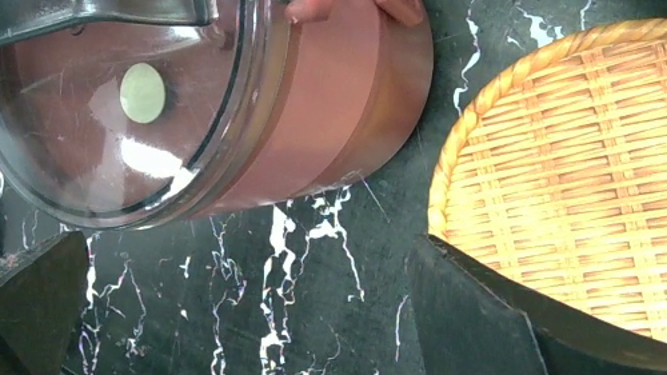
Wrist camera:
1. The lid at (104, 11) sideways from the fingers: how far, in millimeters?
left by 35 millimeters
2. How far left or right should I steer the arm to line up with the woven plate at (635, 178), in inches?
right by 6.8 inches
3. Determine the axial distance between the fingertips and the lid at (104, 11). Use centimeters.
4.7 centimeters
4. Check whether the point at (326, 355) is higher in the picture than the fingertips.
no
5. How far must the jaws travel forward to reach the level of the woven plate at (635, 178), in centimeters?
8.1 centimeters
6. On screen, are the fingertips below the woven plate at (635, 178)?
yes
